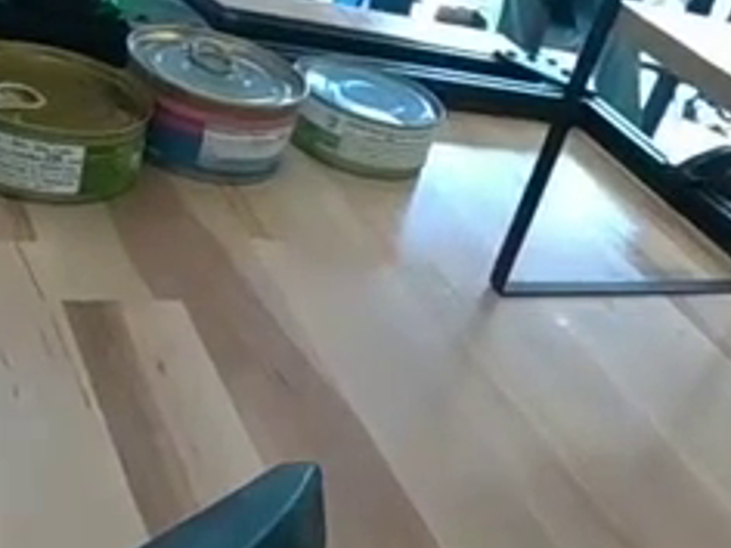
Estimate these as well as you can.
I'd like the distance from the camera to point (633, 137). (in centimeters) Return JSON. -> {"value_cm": 71.1}
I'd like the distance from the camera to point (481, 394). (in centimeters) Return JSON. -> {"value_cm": 40.4}
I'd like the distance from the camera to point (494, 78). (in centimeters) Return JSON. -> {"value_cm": 74.8}
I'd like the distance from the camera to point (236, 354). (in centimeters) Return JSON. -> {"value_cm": 38.3}
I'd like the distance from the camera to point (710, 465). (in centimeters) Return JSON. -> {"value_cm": 40.7}
